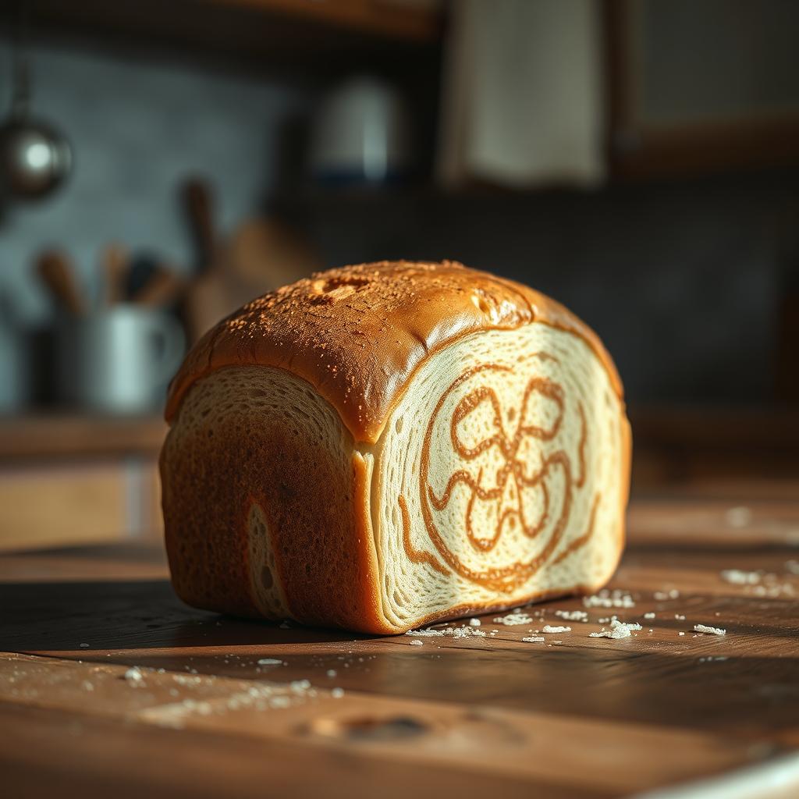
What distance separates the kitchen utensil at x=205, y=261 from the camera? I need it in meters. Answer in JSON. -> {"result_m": 1.9}
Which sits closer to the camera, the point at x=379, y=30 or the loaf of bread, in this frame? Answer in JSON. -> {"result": "loaf of bread"}
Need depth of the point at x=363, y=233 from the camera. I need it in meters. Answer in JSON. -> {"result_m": 2.0}
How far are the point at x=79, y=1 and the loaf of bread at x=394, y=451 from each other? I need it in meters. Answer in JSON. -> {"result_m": 1.1}
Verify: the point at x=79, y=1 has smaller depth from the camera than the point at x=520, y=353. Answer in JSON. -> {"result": false}
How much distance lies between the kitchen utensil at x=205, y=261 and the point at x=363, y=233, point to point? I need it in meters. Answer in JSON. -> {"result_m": 0.2}
